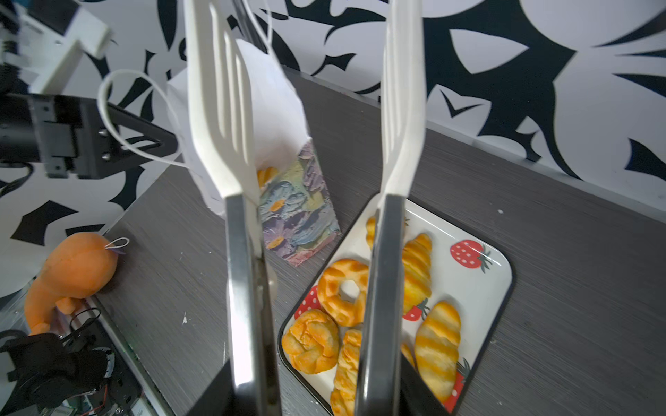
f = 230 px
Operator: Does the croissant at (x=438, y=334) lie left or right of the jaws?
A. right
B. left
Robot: A
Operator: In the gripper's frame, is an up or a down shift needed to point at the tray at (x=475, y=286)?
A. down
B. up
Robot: A
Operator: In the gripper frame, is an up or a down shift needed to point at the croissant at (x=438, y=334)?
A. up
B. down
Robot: B
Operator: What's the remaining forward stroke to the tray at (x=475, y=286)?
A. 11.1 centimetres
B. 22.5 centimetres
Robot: B
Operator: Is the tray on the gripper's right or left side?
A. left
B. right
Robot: B
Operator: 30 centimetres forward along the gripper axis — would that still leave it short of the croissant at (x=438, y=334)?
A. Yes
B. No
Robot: B
